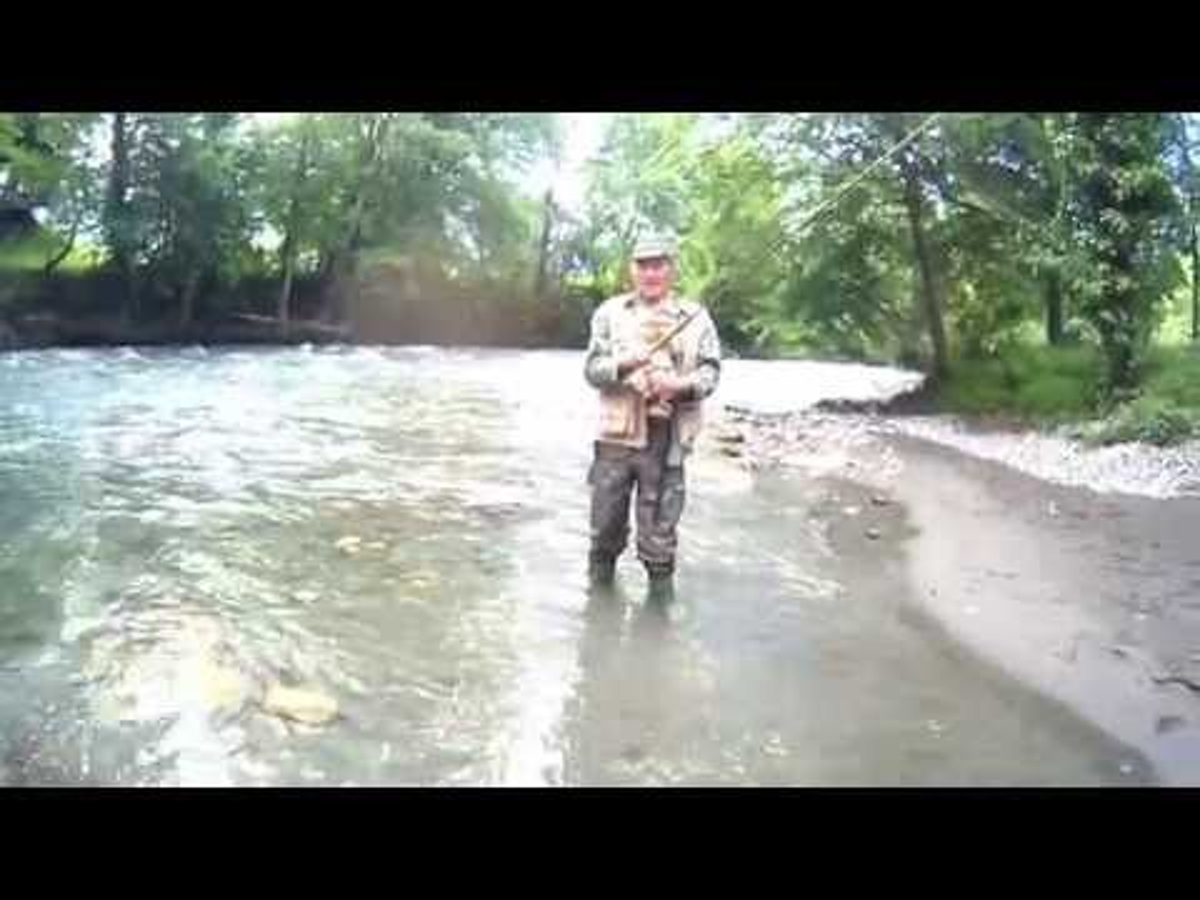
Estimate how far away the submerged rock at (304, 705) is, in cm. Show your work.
Edge pixels: (260, 697), (339, 712)
True size ≈ 21.6 cm
Apparent size = √((339 − 260)² + (712 − 697)²) = 80 px
Focal length ≈ 1170 px
Depth = focal length × true size / apparent size = 1170 × 21.6 / 80 = 315.9 cm
